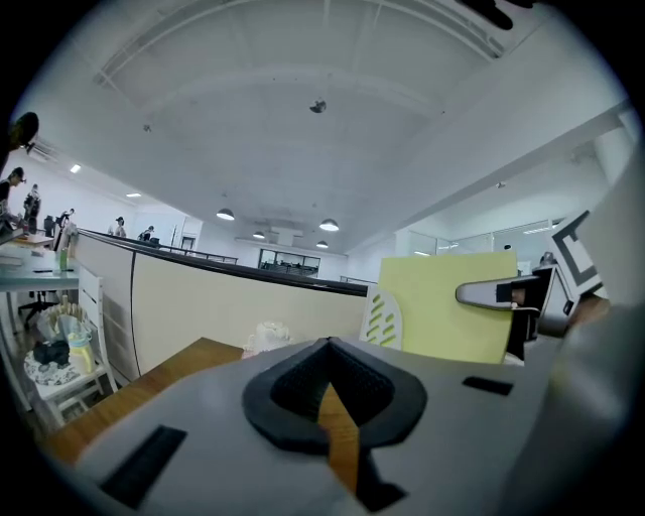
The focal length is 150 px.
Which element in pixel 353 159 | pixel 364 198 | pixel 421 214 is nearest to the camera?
pixel 421 214

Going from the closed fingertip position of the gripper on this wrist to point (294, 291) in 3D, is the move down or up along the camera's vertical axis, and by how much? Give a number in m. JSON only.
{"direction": "down", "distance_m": 0.046}

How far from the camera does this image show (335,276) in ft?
22.278

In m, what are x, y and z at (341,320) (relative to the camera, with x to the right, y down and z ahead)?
(0.056, 0.203, 0.502)

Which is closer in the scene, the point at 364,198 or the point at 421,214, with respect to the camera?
the point at 421,214

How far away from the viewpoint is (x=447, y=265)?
7.31 inches

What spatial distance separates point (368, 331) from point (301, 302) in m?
0.264

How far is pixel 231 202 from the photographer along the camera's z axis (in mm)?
5179

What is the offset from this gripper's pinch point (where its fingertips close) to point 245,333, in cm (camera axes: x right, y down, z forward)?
(-28.3, 19.4, 35.5)

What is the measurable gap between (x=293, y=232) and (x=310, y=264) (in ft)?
5.094

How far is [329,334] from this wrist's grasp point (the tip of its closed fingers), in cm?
43.3

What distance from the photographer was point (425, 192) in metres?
1.844

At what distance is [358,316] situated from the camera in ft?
1.653

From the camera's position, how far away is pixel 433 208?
174.5 centimetres

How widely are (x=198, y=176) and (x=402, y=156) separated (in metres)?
5.339

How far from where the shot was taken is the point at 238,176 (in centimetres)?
372.3

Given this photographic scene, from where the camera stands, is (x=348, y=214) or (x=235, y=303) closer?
(x=235, y=303)

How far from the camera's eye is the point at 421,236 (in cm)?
331.2

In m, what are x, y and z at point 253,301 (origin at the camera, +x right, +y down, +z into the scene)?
(-0.241, 0.135, 0.477)

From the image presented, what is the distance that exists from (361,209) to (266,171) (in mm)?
3065

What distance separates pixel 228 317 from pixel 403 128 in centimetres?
319.1

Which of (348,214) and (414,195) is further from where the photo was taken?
(348,214)

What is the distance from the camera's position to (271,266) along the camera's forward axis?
6367 millimetres

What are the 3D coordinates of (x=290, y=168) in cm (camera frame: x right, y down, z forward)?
(-84.3, -230.5, 336.6)

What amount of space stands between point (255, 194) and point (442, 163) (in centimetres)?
511.3

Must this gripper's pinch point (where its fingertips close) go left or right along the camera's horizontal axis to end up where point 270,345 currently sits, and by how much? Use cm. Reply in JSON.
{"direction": "left", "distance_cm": 14.2}

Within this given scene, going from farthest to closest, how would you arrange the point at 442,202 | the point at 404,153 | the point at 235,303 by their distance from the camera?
1. the point at 404,153
2. the point at 442,202
3. the point at 235,303
